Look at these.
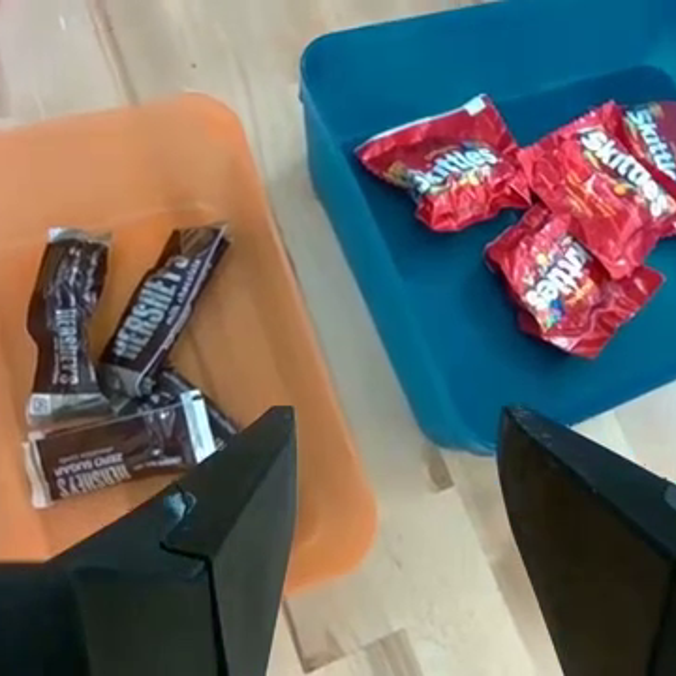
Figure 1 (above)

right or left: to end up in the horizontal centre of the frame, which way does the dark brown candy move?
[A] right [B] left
A
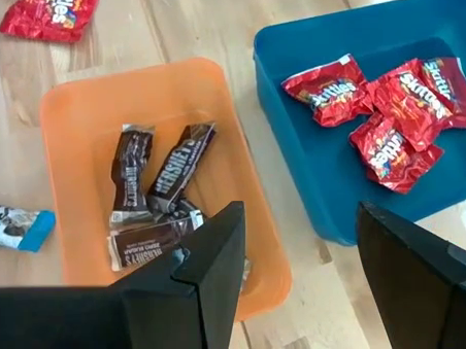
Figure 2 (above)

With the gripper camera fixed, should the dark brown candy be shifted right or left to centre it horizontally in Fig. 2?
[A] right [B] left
A
